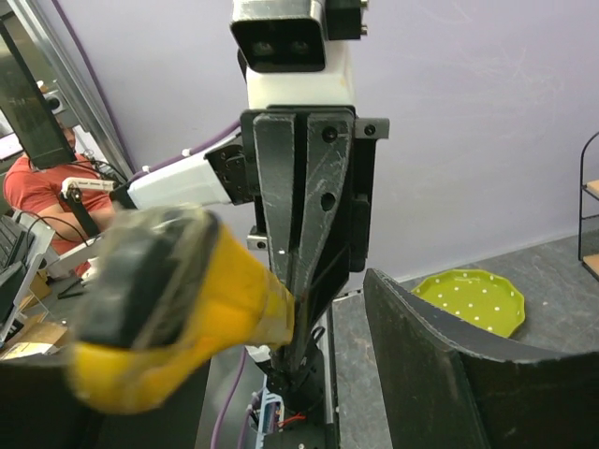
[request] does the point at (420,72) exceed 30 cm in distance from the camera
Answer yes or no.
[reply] yes
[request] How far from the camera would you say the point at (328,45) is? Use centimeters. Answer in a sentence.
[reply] From the viewpoint of this photo, the point at (328,45) is 18.4 cm away.
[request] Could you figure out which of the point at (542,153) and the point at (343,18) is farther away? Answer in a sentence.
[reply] Depth comparison of the point at (542,153) and the point at (343,18): the farther is the point at (542,153).
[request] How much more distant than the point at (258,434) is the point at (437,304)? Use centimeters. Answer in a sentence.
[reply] From the viewpoint, the point at (437,304) is farther than the point at (258,434) by approximately 9.2 cm.
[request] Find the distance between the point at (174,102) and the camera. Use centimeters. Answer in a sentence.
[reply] The camera's distance to the point at (174,102) comes out to 69.7 cm.
